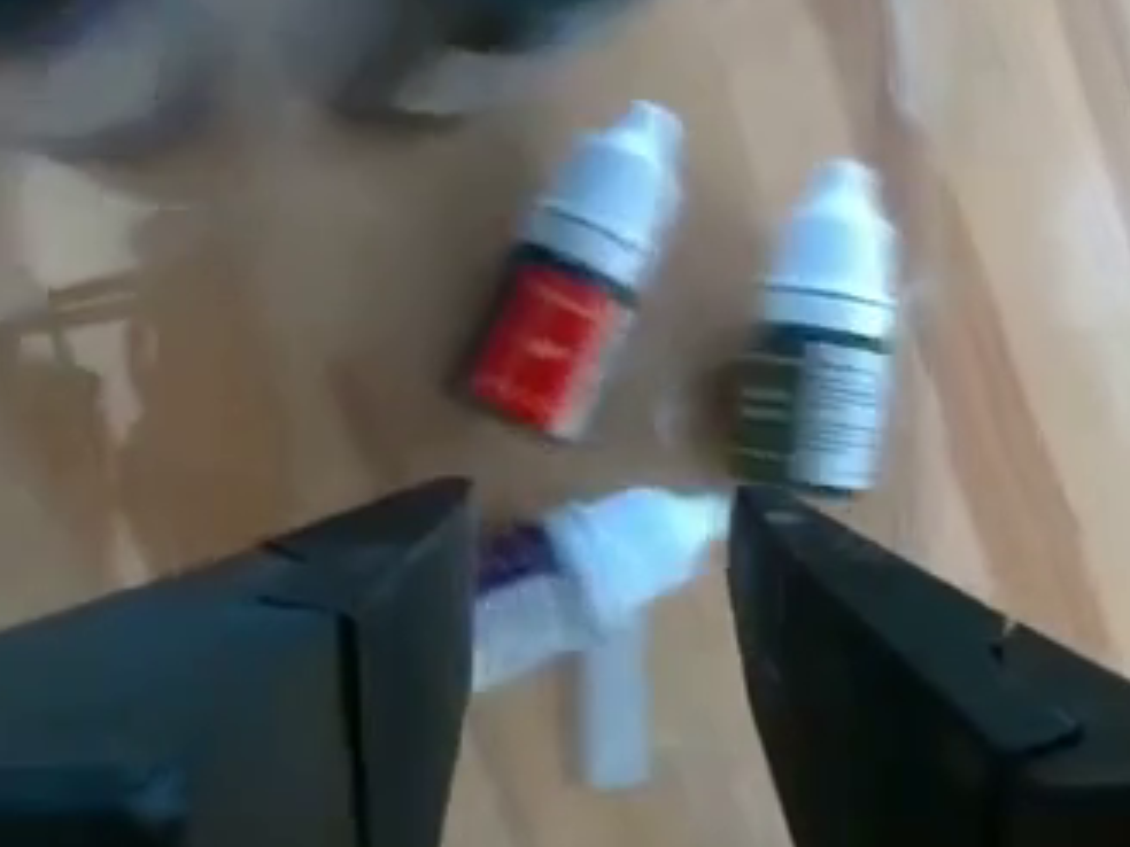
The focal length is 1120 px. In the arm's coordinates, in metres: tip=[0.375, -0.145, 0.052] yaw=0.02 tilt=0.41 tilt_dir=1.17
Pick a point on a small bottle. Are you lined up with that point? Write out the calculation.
Small bottle: pixel (814, 373)
Spot straight below the gripper: (509, 468)
Error right in the image ≈ 0.043 m
Error up in the image ≈ 0.015 m
Image right, in the arm's axes = (cos(yaw), sin(yaw)) = (cos(0.02), sin(0.02)) = (1.000, 0.020)
Image up, in the arm's axes = (-sin(yaw), cos(yaw)) = (-0.020, 1.000)
Move = error right · image right + error up · image up = 0.043 · (1.000, 0.020) + 0.015 · (-0.020, 1.000) = (0.043, 0.016) m
Goal = tip + move = (0.375, -0.145) + (0.043, 0.016) = (0.418, -0.129) m
Length of the move = √(0.043² + 0.016²) = 0.046 m
Lined up (within 0.02 m)? 0.046 ≥ 0.02, so no
